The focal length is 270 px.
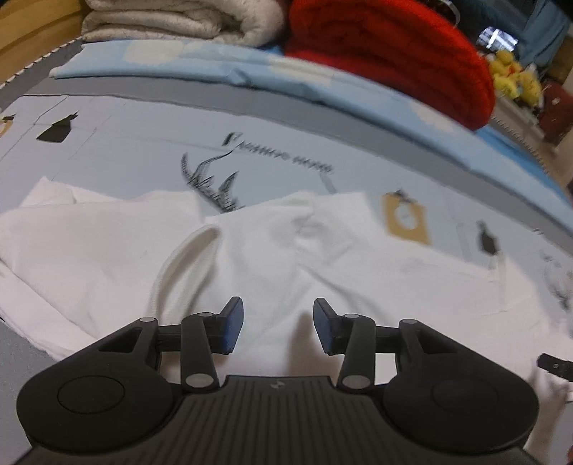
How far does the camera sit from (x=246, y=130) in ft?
0.98

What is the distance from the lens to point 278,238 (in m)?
0.20

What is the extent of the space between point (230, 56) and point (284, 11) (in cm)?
20.6

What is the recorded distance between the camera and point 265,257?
0.611ft

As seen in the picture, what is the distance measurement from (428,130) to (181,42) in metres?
0.52

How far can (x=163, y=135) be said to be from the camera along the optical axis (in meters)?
0.27

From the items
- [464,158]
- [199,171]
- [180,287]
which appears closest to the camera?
[180,287]

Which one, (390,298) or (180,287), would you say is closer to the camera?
(180,287)

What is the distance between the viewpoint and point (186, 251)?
162 millimetres

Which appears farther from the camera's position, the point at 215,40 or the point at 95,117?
the point at 215,40

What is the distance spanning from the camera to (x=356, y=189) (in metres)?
0.28

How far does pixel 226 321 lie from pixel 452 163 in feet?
1.61

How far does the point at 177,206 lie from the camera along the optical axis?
0.684 ft

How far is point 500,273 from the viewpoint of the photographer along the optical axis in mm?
272

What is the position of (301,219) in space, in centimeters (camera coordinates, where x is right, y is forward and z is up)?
(1.6, 20.6, 1.5)

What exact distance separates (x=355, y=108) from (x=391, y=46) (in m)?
0.23

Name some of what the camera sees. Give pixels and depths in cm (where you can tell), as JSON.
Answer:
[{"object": "rolled red blanket", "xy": [387, 47], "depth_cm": 42.5}, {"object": "folded cream blanket", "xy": [172, 18]}, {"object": "light blue cover", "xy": [250, 68], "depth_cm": 37.4}, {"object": "pale bedsheet", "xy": [143, 142], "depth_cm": 25.2}]

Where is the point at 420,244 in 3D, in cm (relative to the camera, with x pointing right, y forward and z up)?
(15.1, 25.8, -0.6)
